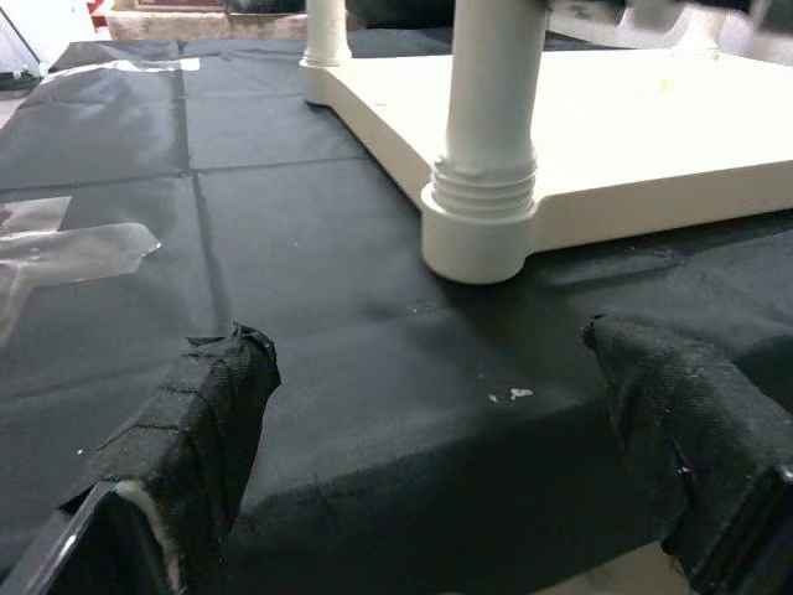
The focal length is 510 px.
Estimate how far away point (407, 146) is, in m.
0.311
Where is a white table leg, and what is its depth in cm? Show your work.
Position in the image: (328, 50)
Edge pixels: (305, 52), (350, 52)
Size in the image = 350 - 305 = 45 px
True size ≈ 4.3 cm
Depth = focal length · true size / size in the image = 510 · 4.3 / 45 = 48.7 cm
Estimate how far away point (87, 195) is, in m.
0.318
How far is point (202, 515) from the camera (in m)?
0.072
